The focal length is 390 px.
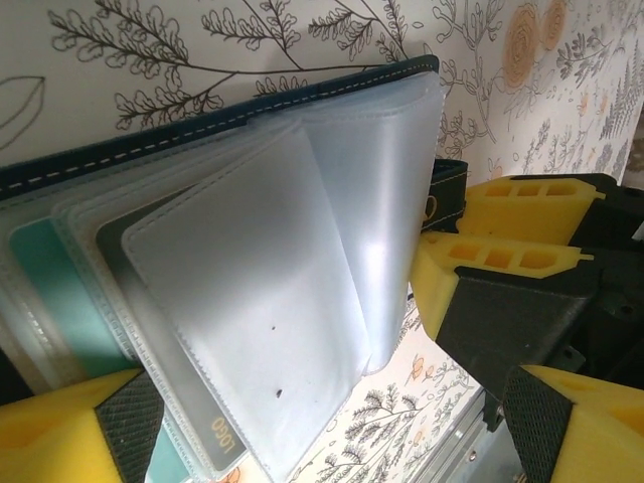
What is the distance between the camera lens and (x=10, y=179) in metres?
0.070

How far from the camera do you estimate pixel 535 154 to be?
253mm

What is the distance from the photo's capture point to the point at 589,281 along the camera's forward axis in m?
0.108

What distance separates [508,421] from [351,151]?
3.10 inches

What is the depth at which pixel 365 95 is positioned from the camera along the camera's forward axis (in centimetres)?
11.2

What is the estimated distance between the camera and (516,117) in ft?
0.709

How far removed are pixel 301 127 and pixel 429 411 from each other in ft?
0.732

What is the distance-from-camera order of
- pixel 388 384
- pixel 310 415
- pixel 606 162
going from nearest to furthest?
pixel 310 415 < pixel 388 384 < pixel 606 162

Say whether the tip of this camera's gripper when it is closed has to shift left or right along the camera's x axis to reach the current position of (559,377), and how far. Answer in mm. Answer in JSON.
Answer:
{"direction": "right", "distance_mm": 47}

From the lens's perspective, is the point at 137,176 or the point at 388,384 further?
the point at 388,384

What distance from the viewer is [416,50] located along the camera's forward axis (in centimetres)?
13.9

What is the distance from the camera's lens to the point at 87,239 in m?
0.073

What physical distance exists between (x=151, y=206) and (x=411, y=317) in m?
0.149

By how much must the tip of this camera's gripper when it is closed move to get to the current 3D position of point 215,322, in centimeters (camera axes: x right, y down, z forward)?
(-2.8, -1.5, 0.1)

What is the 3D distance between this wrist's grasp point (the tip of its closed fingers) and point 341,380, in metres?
0.049

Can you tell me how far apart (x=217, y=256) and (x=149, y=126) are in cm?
3.2

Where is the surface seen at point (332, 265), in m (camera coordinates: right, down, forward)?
(0.002, 0.007, 0.122)

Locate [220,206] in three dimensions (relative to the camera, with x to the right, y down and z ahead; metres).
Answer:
(-0.024, -0.008, 0.089)

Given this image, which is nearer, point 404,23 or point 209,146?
point 209,146

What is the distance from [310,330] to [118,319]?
0.057 metres

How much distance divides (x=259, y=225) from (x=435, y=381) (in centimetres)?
19.7

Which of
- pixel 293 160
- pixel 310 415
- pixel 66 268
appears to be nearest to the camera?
pixel 66 268

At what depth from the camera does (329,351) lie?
0.131 metres

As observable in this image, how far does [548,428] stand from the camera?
7.6 cm

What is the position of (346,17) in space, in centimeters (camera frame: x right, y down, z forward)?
(0.6, -6.6, 11.4)

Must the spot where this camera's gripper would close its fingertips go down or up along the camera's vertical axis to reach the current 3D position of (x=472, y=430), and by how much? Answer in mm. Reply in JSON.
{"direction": "down", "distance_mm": 131}

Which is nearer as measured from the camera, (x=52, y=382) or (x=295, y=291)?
(x=52, y=382)
